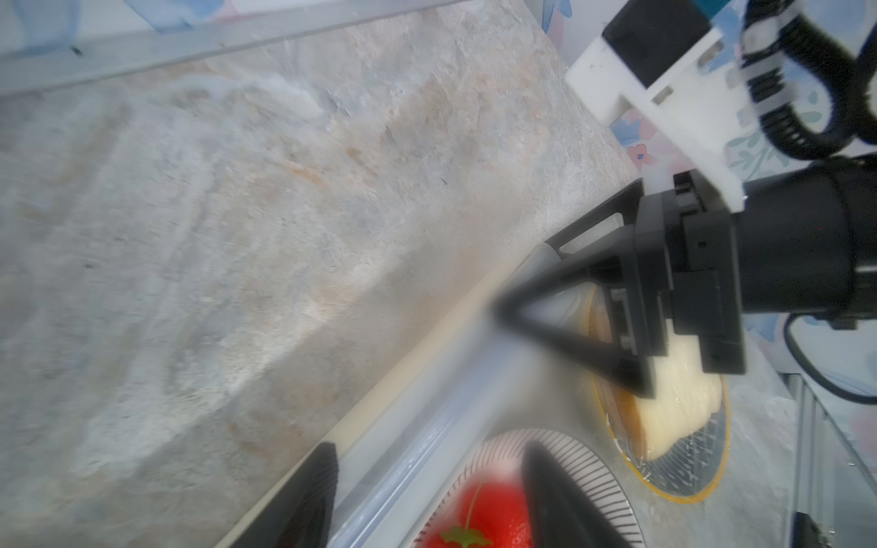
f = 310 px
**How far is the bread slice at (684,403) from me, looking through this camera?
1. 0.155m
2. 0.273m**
2

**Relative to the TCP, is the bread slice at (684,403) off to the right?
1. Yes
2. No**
1

